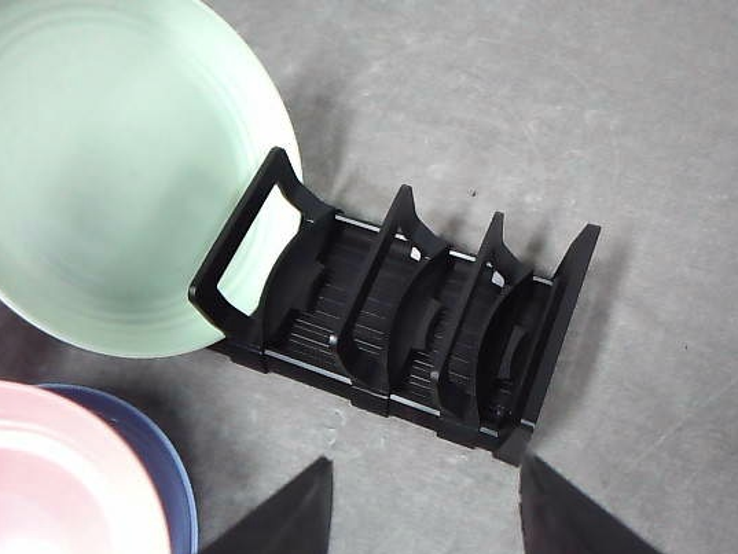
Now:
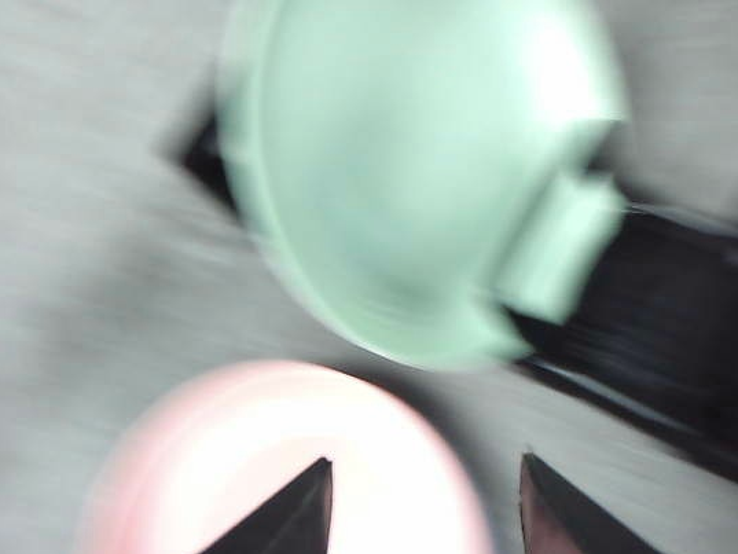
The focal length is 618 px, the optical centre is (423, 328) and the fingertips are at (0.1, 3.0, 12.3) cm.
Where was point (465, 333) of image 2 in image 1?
[188, 326]
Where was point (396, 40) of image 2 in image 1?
[100, 89]
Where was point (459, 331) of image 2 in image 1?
[182, 325]
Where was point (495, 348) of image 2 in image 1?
[214, 337]
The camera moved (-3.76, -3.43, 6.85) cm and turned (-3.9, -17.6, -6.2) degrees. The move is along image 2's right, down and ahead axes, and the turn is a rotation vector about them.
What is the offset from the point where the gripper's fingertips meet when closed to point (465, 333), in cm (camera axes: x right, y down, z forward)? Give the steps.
Match in image 1: (188, 326)
Lens distortion: small
With the camera's turn undone = (188, 326) rotated by (3.9, 17.6, 6.2) degrees = (391, 271)
Shift in x = 391 - 465 = -74 px
Pixels from centre = 391 - 423 = -32 px
Depth = (focal length * move right - pixels from centre * move ahead) / shift = (618 * (-3.76) - (-32) * 6.85) / (-74) = (-2323.68 - (-219.2)) / (-74) = -2104.48 / (-74) = 28.4 cm
Right of the camera = (x - centre x) * depth / focal length = (465 - 423) * 28.4 / 618 = 1.9 cm
Down from the camera = (y - centre y) * depth / focal length = (333 - 328) * 28.4 / 618 = 0.2 cm
From the fingertips = (right, down, depth) - fingertips = (1.9, 0.2, 28.4) - (0.1, 3.0, 12.3) = (1.8, -2.8, 16.1) cm
Would the fingertips close on that exact spot? no
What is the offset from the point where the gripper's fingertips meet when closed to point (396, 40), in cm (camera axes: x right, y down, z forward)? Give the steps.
Match in image 1: (100, 89)
Lens distortion: small
With the camera's turn undone = (100, 89) rotated by (3.9, 17.6, 6.2) degrees = (335, 43)
Shift in x = 335 - 396 = -61 px
Pixels from centre = 335 - 423 = -88 px
Depth = (focal length * move right - pixels from centre * move ahead) / shift = (618 * (-3.76) - (-88) * 6.85) / (-61) = (-2323.68 - (-602.8)) / (-61) = -1720.88 / (-61) = 28.2 cm
Right of the camera = (x - centre x) * depth / focal length = (396 - 423) * 28.2 / 618 = -1.2 cm
Down from the camera = (y - centre y) * depth / focal length = (40 - 328) * 28.2 / 618 = -13.1 cm
From the fingertips = (right, down, depth) - fingertips = (-1.2, -13.1, 28.2) - (0.1, 3.0, 12.3) = (-1.3, -16.1, 15.9) cm
Would the fingertips close on that exact spot? no
